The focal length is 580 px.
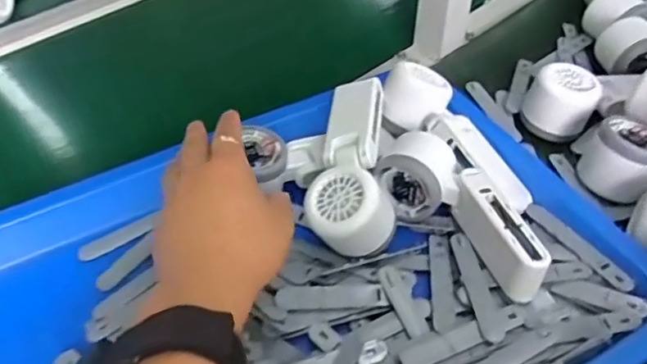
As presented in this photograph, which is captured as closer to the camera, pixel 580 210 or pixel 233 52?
pixel 580 210

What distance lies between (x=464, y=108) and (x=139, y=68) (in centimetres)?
151.0

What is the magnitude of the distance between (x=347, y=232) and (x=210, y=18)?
4.916ft

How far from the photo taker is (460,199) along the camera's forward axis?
0.450 metres

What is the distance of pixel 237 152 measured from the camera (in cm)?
38.1

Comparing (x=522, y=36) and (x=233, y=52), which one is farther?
(x=233, y=52)

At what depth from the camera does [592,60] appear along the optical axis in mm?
631

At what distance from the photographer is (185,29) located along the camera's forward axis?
1753 millimetres

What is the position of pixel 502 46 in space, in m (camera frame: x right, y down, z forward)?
(0.197, -0.149, 0.640)

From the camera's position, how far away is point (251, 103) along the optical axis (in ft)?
6.329

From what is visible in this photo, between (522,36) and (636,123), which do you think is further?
(522,36)

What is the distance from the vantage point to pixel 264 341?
0.390 m

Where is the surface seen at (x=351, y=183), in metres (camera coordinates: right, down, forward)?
(0.020, 0.001, 0.421)

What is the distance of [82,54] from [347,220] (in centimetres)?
170.4

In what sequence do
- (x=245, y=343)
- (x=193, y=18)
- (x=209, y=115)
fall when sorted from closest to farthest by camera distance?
(x=245, y=343), (x=193, y=18), (x=209, y=115)

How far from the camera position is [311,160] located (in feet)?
1.609

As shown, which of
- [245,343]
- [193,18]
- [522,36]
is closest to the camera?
[245,343]

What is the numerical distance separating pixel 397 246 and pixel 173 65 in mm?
1504

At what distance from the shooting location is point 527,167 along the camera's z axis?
0.482 m

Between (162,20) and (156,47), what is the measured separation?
9.3 cm

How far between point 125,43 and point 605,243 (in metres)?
1.640

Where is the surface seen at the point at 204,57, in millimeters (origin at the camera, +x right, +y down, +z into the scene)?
(-373, -389, 1819)

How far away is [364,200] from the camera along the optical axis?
0.412m
